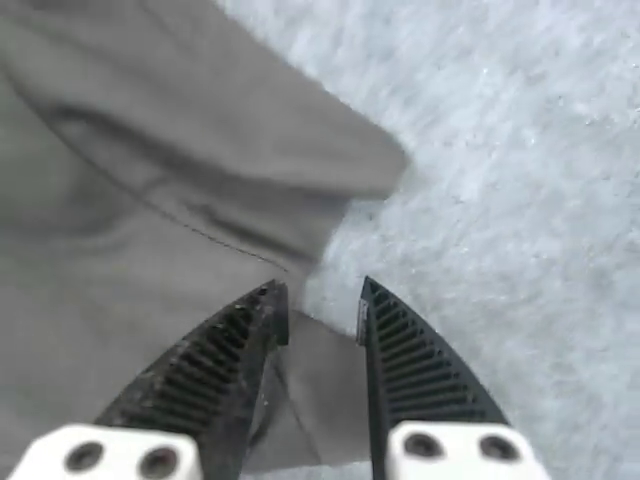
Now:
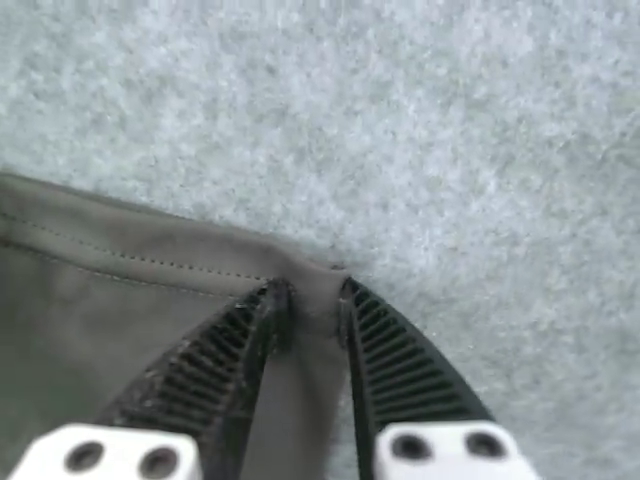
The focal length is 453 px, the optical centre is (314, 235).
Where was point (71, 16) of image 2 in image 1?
out of view
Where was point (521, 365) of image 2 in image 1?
[520, 286]
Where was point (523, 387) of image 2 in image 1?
[518, 304]
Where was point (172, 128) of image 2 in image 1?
[297, 54]
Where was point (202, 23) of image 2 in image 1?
out of view
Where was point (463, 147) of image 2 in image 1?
[513, 111]
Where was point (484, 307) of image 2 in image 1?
[502, 237]
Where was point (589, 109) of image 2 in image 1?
[609, 100]
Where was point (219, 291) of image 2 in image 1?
[308, 190]
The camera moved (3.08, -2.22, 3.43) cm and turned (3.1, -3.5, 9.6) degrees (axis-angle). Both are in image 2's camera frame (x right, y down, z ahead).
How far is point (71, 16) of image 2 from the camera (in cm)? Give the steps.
In image 1: out of view, so can't triangulate
Estimated depth: about 11.2 cm
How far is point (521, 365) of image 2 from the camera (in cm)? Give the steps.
In image 1: (520, 286)
Lens distortion: small
Without the rotation = (520, 286) rotated by (-3.1, 3.5, -9.6) degrees = (564, 274)
Parallax in y = 274 - 365 = -91 px
Pixels from centre = 274 - 235 = 39 px
Depth = (focal length * move down - pixels from centre * move ahead) / parallax = (453 * (-2.22) - 39 * 3.43) / (-91) = (-1005.66 - 133.77) / (-91) = -1139.43 / (-91) = 12.5 cm
